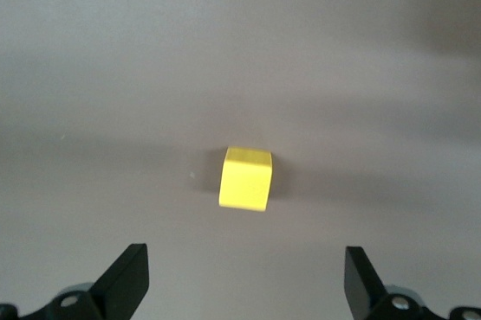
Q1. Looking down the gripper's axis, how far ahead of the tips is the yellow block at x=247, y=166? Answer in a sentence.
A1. For the fingertips to be even with the yellow block at x=247, y=166, the arm must advance 0.174 metres.

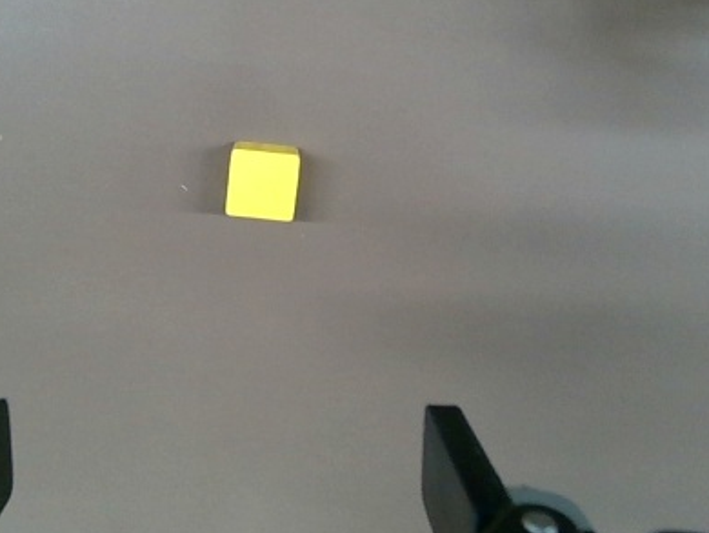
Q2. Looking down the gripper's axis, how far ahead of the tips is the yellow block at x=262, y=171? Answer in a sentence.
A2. For the fingertips to be even with the yellow block at x=262, y=171, the arm must advance 0.343 metres.

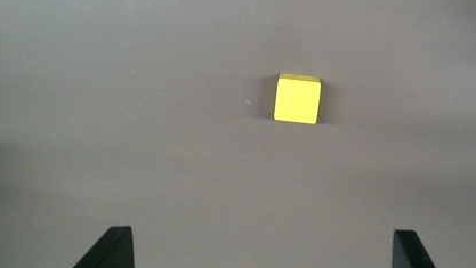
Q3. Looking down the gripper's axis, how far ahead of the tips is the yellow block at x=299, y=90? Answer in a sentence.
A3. For the fingertips to be even with the yellow block at x=299, y=90, the arm must advance 0.346 metres.

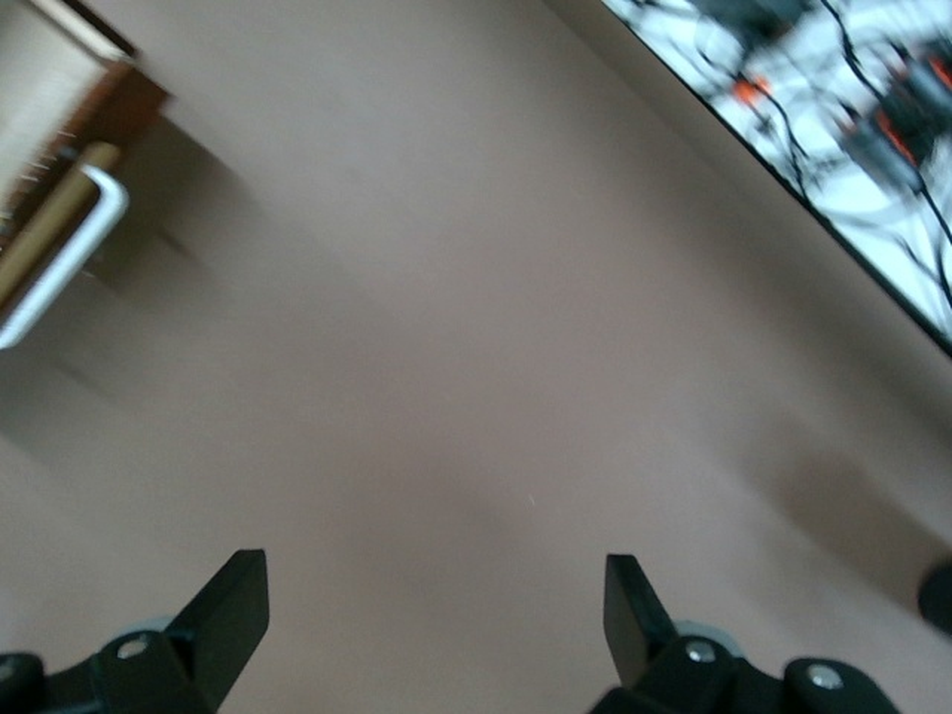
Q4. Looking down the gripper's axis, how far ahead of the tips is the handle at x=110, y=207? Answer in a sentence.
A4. For the fingertips to be even with the handle at x=110, y=207, the arm must advance 0.289 metres.

